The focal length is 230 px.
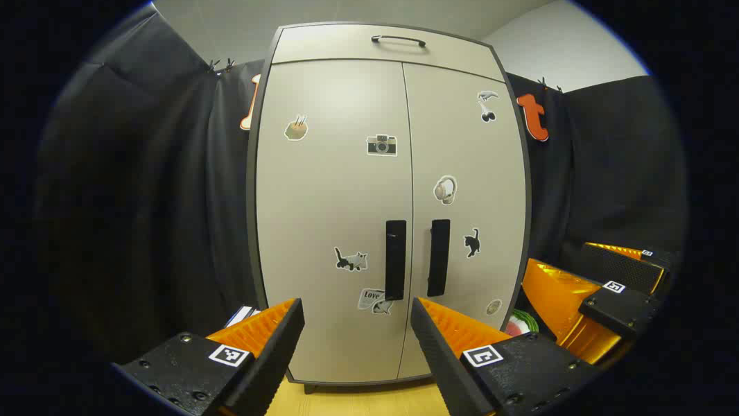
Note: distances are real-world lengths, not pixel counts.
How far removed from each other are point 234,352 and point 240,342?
19 mm

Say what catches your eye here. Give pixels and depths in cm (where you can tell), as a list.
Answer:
- black cat [472,243]: 34.3 cm
- curved bar handle [398,39]: 33.3 cm
- black cloth wall [144,194]

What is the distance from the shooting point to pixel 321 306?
0.334 meters

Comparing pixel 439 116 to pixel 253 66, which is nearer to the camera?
pixel 439 116

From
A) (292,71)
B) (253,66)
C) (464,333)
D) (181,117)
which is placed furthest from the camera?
(253,66)

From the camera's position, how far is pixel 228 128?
27.45 inches

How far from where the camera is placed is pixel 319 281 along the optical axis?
331 mm

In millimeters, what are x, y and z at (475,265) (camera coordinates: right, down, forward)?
(186, 114, 345)

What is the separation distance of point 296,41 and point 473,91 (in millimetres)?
380

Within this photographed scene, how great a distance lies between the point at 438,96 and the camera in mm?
336

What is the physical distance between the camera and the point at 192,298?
523mm

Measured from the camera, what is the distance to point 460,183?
0.340m

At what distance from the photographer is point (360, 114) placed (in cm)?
32.8

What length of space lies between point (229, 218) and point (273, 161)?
0.550 meters

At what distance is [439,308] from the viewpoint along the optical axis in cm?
12.6

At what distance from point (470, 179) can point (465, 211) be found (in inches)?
2.39

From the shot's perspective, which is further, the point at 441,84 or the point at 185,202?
the point at 185,202

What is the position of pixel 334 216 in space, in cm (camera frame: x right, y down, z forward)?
(-5.2, 1.5, 32.8)
